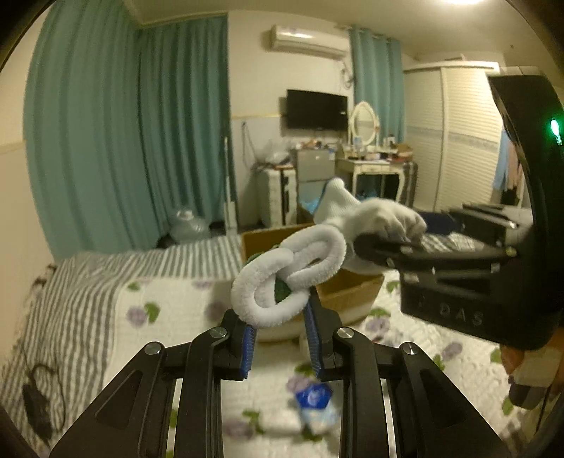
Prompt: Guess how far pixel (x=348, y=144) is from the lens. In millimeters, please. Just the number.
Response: 2194

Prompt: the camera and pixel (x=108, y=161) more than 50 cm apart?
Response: Yes

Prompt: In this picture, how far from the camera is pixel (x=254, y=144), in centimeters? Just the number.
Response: 204.7

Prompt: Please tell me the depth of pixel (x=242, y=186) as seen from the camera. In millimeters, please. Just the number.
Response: 2197

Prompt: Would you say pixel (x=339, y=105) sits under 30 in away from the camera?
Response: No

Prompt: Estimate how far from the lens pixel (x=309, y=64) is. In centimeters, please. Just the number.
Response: 178.9

